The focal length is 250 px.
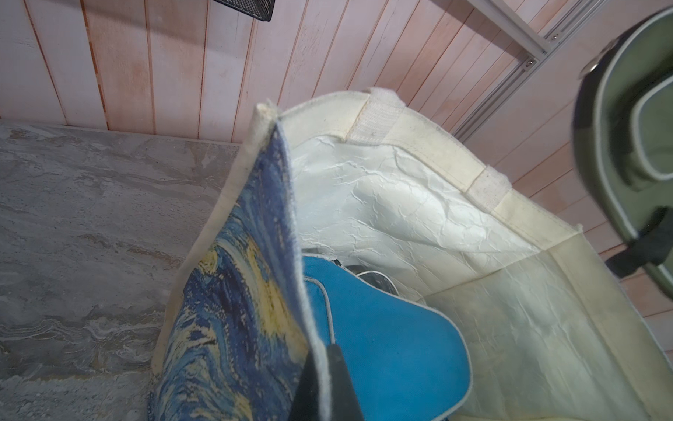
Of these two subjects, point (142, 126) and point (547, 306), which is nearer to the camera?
point (547, 306)

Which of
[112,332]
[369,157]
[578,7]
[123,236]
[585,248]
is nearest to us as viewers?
[369,157]

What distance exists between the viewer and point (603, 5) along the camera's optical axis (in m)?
0.585

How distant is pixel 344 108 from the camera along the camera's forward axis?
0.141 metres

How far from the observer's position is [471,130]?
0.792 m

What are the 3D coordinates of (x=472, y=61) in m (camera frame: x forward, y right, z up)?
(0.621, 0.327, 0.337)

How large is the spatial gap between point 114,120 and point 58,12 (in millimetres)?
142

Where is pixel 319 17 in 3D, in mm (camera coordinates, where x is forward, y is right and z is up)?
(409, -29, 295)

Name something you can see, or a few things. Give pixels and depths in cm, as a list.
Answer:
- canvas bag [532, 296]: 24.7 cm

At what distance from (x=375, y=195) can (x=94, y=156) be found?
0.410 m

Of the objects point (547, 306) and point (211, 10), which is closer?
point (547, 306)

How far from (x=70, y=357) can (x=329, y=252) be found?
27.3cm

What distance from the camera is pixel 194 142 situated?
44.0cm

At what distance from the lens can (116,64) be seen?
0.342 m

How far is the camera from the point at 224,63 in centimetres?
40.1

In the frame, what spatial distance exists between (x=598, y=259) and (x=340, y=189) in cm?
22.9

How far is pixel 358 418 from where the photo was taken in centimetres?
6.1

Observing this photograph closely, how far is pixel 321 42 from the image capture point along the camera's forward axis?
440 millimetres
